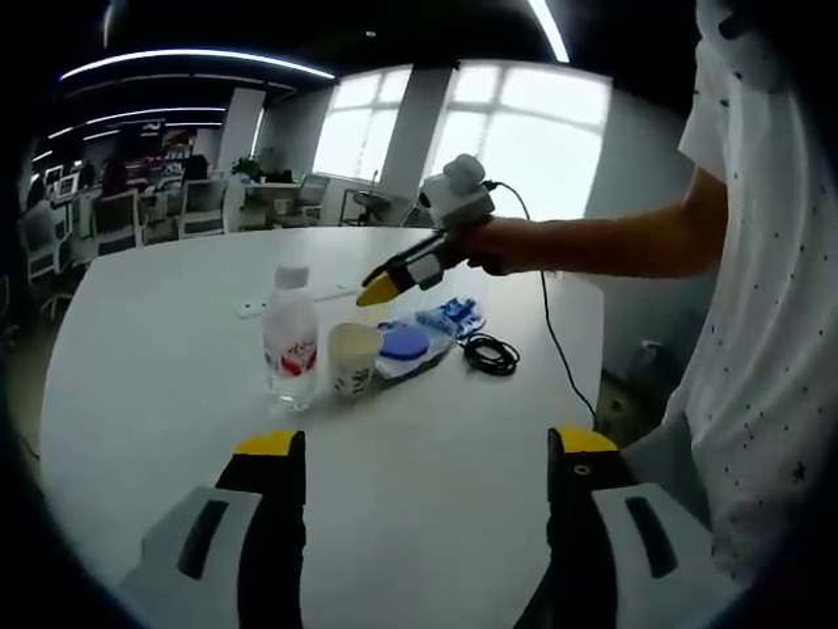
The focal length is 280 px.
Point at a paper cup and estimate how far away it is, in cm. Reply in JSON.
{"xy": [354, 341], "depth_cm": 32.8}
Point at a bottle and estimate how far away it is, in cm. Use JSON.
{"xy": [290, 317], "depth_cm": 23.7}
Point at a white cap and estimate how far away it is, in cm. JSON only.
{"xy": [290, 278], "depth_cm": 22.6}
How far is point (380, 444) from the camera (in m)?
0.285
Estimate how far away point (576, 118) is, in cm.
178.3
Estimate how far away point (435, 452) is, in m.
0.293
